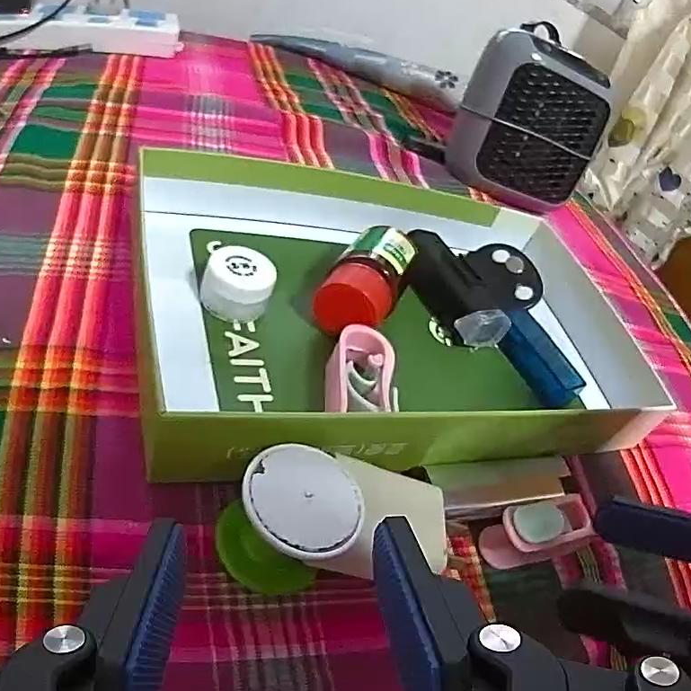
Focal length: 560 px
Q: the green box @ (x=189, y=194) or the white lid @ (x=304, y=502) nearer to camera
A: white lid
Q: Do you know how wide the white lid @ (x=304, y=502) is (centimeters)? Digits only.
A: 3.3
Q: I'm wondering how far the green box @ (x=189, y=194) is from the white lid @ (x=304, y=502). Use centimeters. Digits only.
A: 16.7
